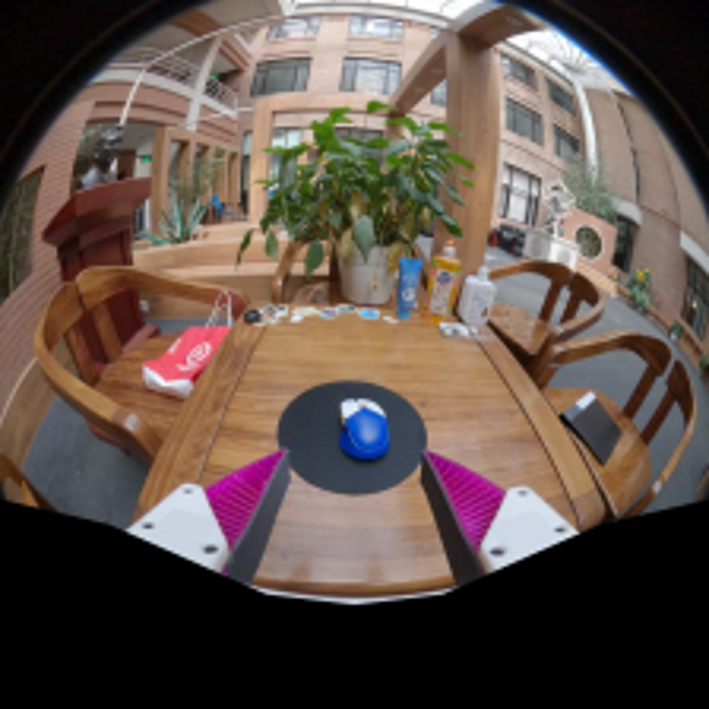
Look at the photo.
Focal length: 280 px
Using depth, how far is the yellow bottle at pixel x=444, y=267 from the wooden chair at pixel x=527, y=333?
0.767m
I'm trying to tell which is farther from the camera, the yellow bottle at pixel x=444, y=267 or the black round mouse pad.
The yellow bottle
